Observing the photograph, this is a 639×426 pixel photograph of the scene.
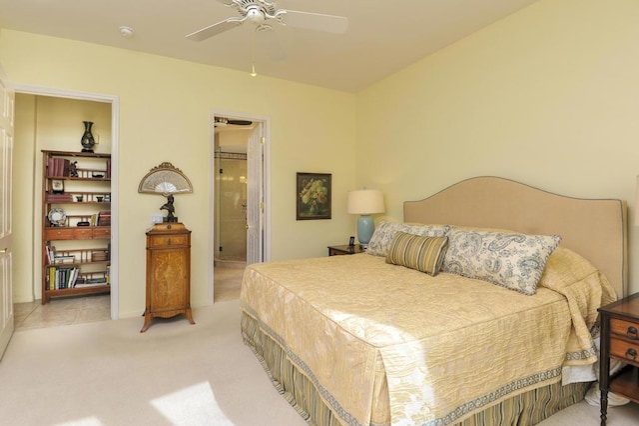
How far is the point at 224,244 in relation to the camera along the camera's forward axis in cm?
727

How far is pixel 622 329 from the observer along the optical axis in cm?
178

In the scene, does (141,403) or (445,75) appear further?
(445,75)

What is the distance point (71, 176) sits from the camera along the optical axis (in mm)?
4320

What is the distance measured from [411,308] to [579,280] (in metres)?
1.23

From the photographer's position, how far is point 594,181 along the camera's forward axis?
238 centimetres

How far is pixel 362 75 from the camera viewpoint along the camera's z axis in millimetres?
4277

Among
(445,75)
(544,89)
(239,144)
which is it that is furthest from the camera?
(239,144)

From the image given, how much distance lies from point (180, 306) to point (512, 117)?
3.57 metres

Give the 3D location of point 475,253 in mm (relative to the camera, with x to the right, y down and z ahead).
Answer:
(1101, 285, 2414)

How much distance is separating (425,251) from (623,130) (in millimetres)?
1495

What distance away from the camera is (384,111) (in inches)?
173

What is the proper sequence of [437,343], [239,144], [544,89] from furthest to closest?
[239,144] → [544,89] → [437,343]

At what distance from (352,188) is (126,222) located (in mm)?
2937

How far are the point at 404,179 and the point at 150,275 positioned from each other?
2944 mm

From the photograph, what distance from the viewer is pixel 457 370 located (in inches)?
56.8

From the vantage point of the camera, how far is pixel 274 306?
2.28 meters

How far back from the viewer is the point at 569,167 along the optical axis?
2.52 m

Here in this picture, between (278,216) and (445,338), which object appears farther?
(278,216)

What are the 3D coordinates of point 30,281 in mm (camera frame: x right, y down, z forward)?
(-3562, 843, 4223)

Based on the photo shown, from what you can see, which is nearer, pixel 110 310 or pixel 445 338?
pixel 445 338

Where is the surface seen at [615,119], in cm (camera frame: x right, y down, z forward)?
(197, -62, 229)

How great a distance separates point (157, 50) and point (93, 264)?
2910 millimetres
